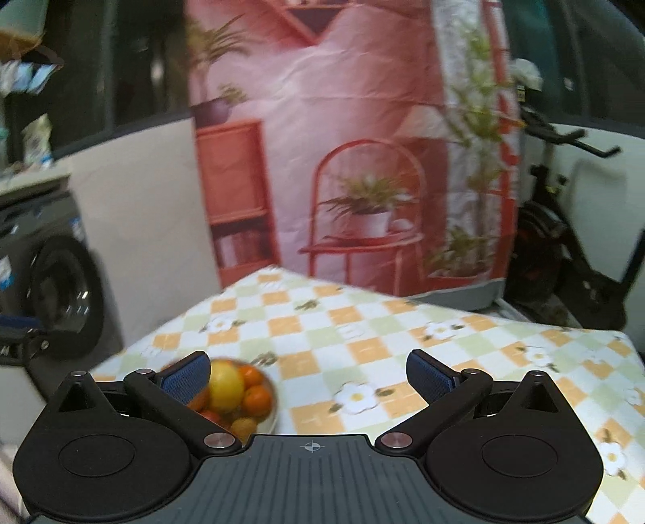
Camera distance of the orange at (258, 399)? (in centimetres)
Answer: 32.9 cm
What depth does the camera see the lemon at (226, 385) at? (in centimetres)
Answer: 31.2 cm
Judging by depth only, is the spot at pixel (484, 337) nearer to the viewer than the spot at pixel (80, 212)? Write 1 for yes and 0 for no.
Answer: 1
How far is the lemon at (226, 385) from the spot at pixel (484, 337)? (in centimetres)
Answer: 40.5 cm
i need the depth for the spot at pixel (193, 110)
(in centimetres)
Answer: 74.5 cm
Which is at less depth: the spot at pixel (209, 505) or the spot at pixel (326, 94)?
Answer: the spot at pixel (209, 505)
